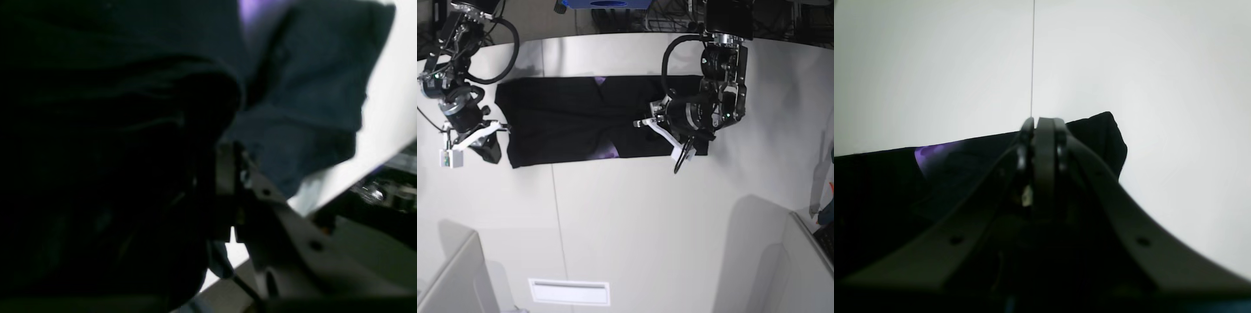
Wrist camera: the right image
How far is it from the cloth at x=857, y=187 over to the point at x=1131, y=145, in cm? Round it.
The distance is about 36 cm.
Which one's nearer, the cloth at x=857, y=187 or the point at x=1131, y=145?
It looks like the point at x=1131, y=145 is nearer.
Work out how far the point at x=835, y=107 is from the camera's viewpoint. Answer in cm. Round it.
It's about 42 cm away.
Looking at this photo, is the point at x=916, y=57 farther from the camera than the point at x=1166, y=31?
yep
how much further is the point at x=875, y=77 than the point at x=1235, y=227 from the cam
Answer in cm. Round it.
My estimate is 19 cm.
